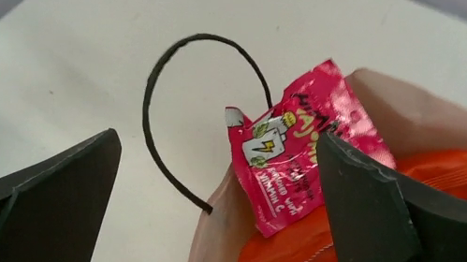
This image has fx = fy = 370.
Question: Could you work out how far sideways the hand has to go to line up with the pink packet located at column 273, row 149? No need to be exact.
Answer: Right 3 centimeters

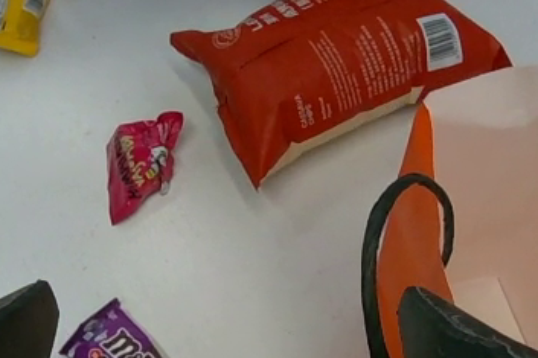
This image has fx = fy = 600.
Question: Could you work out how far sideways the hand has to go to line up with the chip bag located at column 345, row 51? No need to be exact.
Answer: Right 8 centimeters

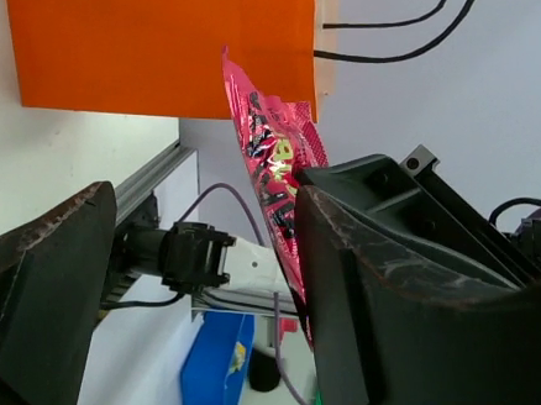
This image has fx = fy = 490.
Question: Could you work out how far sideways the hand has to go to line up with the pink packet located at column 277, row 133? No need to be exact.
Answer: Right 3 centimeters

